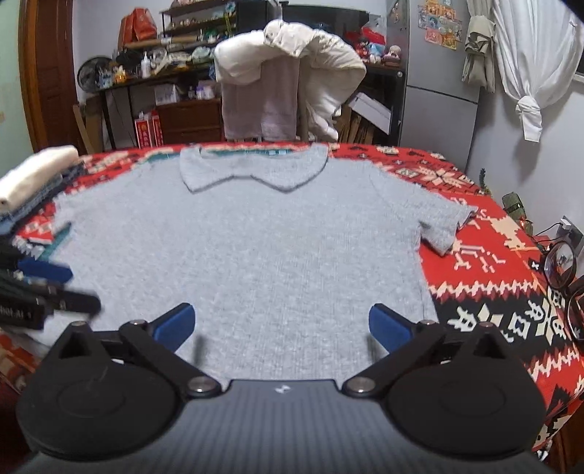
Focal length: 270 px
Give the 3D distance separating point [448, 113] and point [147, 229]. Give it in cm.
About 167.0 centimeters

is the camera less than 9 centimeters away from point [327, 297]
No

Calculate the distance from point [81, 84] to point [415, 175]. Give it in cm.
About 264.7 centimeters

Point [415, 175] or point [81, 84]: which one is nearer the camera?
Point [415, 175]

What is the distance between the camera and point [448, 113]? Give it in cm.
About 125.4 centimeters

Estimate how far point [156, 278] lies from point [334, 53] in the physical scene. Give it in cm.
About 87.7 centimeters

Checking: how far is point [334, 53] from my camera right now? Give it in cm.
About 72.9 centimeters

